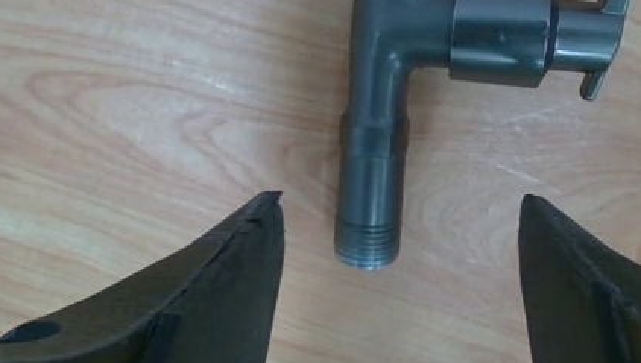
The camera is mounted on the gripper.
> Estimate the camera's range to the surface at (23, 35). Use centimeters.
19.2
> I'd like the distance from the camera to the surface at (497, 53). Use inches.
6.3
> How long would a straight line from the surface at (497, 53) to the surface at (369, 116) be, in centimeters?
3.8
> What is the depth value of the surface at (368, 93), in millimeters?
174
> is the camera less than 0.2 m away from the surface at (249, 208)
Yep.
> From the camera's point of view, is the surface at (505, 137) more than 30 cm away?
Nope.
